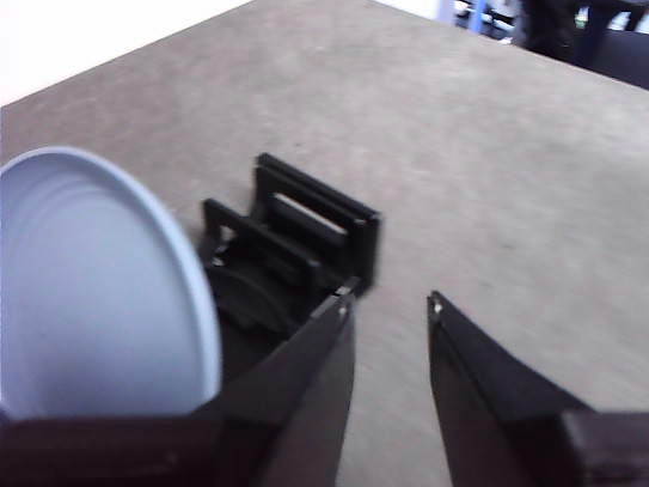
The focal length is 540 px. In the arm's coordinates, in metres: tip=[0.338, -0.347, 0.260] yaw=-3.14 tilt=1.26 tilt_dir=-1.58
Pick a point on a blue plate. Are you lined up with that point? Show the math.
Blue plate: at (102, 290)
Where the gripper would land, going straight down: below the picture
Offset right in the picture ≈ -0.148 m
Offset up in the picture ≈ 0.110 m
Picture right, in the arm's axes = (cos(yaw), sin(yaw)) = (cos(-3.14), sin(-3.14)) = (-1.000, -0.002)
Picture up, in the arm's axes = (-sin(yaw), cos(yaw)) = (0.002, -1.000)
Move = offset right * picture right + offset up * picture up = -0.148 * (-1.000, -0.002) + 0.110 * (0.002, -1.000) = (0.148, -0.110) m
Goal = tip + move = (0.338, -0.347) + (0.148, -0.110) = (0.486, -0.457) m
Distance to move = sqrt(0.148^2 + (-0.110)^2) = 0.184 m
Lined up (within 0.02 m)? 0.184 >= 0.02, so no
